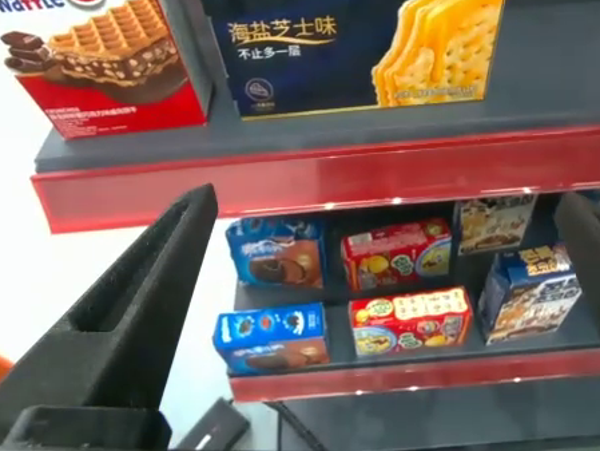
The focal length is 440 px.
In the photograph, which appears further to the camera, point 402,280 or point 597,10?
point 402,280

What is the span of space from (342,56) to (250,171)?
0.086 m

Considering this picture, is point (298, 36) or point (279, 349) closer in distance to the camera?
point (298, 36)

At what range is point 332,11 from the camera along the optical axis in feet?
0.741

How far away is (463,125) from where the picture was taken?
0.257 meters

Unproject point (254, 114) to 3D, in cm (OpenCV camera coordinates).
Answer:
(-2.7, -6.9, 28.1)

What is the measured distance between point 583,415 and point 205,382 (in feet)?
2.933

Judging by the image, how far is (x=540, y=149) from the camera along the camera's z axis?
254 mm

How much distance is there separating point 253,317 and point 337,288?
13.6 cm

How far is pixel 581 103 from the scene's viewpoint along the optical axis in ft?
0.859

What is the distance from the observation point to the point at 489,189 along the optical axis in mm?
273

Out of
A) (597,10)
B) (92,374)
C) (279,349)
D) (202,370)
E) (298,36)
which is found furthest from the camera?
(202,370)

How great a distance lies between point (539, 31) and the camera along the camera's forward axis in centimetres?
31.6

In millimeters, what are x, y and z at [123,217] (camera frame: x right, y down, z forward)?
(-116, -5, 308)

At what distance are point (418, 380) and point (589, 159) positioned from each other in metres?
0.432

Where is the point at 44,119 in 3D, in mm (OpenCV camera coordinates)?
(-162, -68, 301)

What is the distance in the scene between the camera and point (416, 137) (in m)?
0.260

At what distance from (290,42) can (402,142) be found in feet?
0.277

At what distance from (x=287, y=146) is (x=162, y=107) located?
8.1cm

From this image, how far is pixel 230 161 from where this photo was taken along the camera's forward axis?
272mm

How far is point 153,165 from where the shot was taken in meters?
0.284

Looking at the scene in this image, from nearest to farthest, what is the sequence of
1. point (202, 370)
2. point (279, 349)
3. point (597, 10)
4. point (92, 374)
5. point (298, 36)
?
point (92, 374)
point (298, 36)
point (597, 10)
point (279, 349)
point (202, 370)

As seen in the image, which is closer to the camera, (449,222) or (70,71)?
(70,71)
